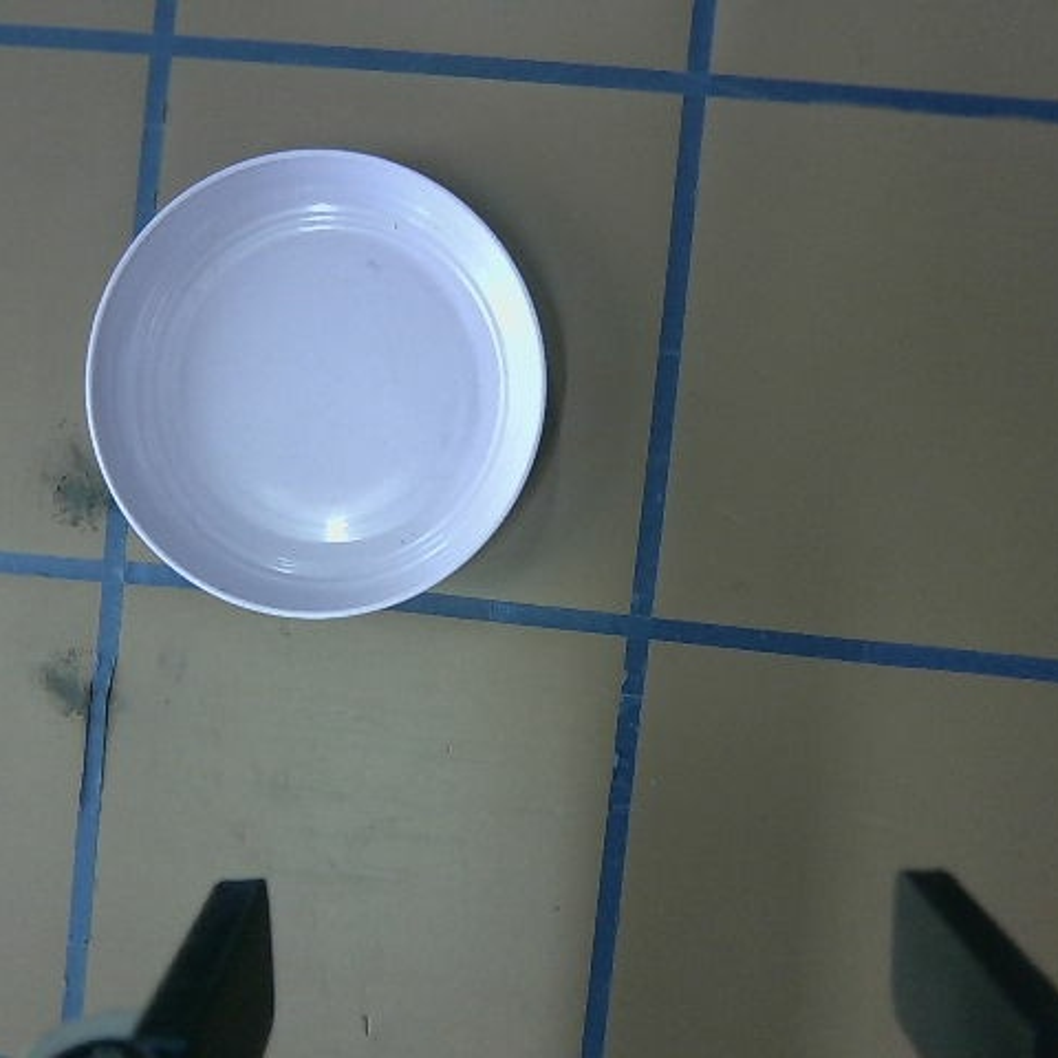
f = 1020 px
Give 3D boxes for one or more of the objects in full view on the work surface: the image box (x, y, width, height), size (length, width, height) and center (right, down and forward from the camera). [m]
white plate: [86, 150, 458, 467]; [0.192, 0.191, 0.023]; [-0.092, -0.062, 0.442] m

